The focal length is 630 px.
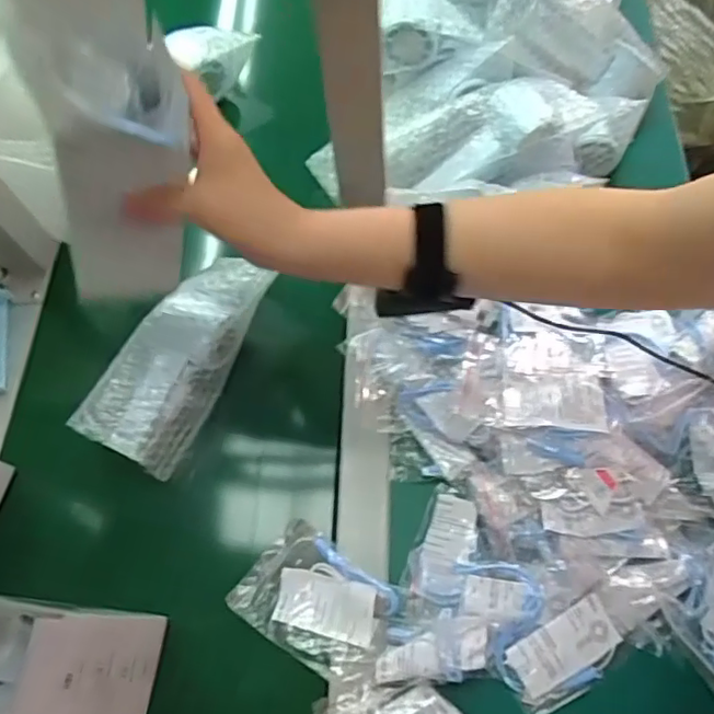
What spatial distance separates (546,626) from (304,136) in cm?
62.0

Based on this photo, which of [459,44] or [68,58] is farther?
[459,44]

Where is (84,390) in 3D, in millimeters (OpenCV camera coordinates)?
(-366, 45, 848)

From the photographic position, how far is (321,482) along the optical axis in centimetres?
112.3

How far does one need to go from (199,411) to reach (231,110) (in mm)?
411

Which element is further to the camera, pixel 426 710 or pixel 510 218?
pixel 426 710

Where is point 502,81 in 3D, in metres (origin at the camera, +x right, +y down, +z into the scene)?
(0.134, -0.254, 0.582)

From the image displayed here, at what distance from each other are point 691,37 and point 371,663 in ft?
4.258

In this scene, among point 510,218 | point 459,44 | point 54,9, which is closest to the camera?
point 54,9

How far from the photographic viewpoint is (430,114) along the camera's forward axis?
57.9cm

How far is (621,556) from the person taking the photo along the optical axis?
475 millimetres

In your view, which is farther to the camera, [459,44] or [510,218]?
[459,44]

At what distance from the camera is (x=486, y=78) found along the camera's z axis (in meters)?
0.582

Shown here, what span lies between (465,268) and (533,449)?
0.174 m

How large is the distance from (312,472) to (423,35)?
2.425 feet

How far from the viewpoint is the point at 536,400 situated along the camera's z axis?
495 mm

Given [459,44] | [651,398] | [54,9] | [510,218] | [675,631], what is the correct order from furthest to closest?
[459,44]
[651,398]
[675,631]
[510,218]
[54,9]

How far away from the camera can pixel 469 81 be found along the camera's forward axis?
58.0 cm

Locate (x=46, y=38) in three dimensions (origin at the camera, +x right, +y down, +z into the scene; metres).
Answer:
(-0.158, -0.162, 0.321)

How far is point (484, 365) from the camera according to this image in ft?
1.728

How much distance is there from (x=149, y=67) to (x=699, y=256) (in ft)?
1.033

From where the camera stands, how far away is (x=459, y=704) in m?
0.459

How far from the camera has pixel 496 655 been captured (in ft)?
1.518
